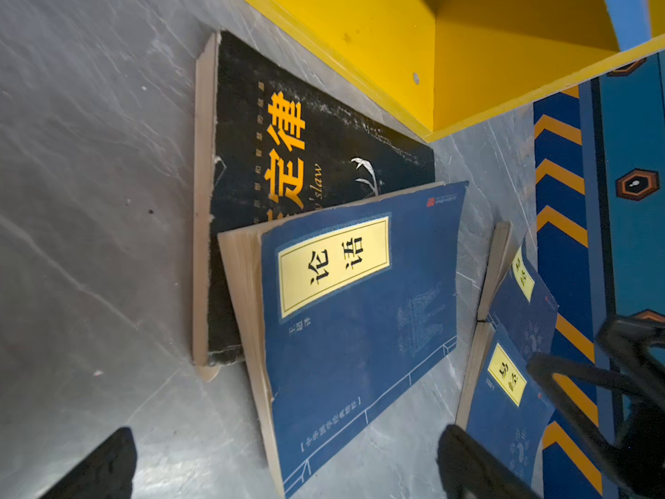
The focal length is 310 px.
Is the yellow label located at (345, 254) closer to the camera than the navy book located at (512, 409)? Answer closer if so, farther if not. -> closer
Against the navy book, is the yellow label down or up in the picture? -> up
Is the yellow label too wide to be grasped by fingers that can open only to 0.01 metres? (yes/no) -> yes
What horizontal direction, left or right, takes the navy book to the yellow label in this picture? -> left
